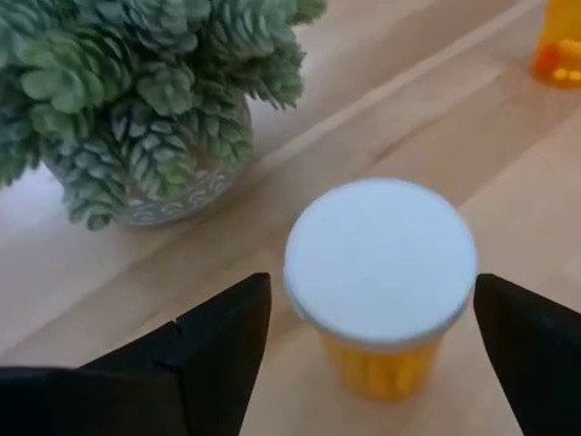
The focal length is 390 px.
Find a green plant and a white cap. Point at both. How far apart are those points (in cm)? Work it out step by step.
Green plant: pixel (96, 86), depth ≈ 9.9 cm
White cap: pixel (381, 268), depth ≈ 8.9 cm
Difference in the image plane ≈ 8.4 cm
Depth difference = 9.9 - 8.9 = 1.0 cm
Straight-line distance = √(difference in the image plane² + depth difference²) = √(8.4² + 1.0²) = 8.5 cm
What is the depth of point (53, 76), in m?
0.094
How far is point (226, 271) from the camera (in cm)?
17.1
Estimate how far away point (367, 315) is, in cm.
8.3
